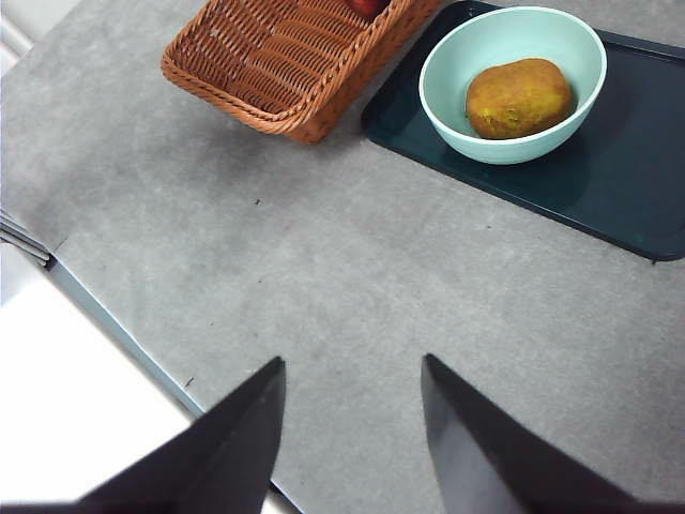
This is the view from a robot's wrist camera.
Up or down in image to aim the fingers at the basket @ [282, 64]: up
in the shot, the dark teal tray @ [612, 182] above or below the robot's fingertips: above
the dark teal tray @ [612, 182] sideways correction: 177 mm right
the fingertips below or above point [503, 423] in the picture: above
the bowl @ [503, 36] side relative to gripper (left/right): right
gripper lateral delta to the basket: 68 mm left
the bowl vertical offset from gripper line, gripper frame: 94 mm up
